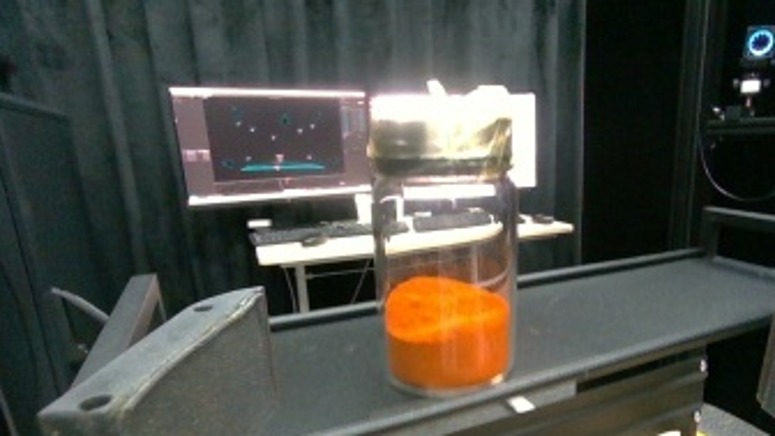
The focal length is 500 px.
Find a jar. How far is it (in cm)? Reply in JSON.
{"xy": [444, 197], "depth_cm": 17.4}
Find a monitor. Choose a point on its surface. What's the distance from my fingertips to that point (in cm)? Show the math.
Where the fingertips would meet: pixel (507, 311), depth ≈ 11.4 cm
Monitor: pixel (271, 144), depth ≈ 175.9 cm
Forward = object depth − fingertip depth = 175.9 − 11.4 = 164.5 cm
Right of the fingertips ≈ -69.1 cm
Down from the fingertips ≈ -47.9 cm
Straight-line distance = √(forward² + right² + down²) = √(164.5² + (-69.1)² + (-47.9)²) = 184.7 cm
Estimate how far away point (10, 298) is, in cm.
110.2
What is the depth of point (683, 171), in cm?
137.5
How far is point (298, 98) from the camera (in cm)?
178.0
